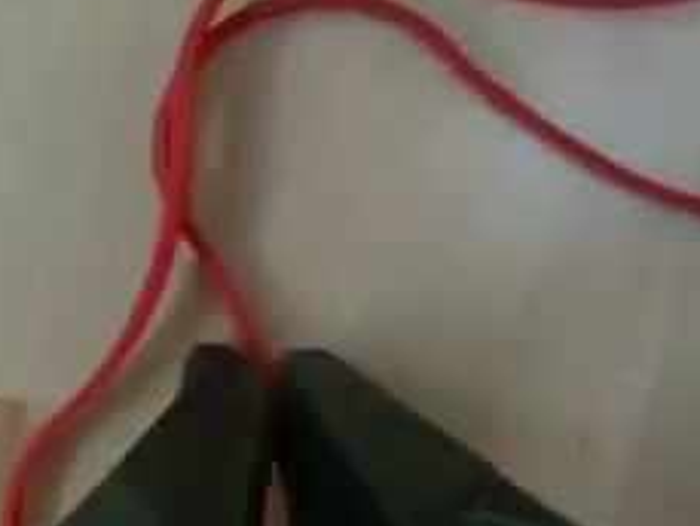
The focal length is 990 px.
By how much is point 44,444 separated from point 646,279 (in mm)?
63

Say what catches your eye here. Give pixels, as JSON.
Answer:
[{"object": "red rubber band", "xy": [573, 87]}]

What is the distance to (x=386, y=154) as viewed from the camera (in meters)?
0.099

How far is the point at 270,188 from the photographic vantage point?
9.9cm

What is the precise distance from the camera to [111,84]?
0.316 ft

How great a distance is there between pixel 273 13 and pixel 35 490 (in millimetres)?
55

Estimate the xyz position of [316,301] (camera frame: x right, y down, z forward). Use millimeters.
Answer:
(-4, 4, 101)

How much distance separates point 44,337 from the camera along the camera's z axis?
3.91 inches

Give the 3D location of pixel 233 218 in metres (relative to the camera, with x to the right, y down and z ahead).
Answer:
(-0.012, -0.004, 0.099)

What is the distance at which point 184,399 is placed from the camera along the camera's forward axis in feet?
0.299

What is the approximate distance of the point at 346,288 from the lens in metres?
0.101

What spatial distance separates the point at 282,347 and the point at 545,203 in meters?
0.029

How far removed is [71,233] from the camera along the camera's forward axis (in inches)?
3.86

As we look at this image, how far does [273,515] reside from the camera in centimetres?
10.0
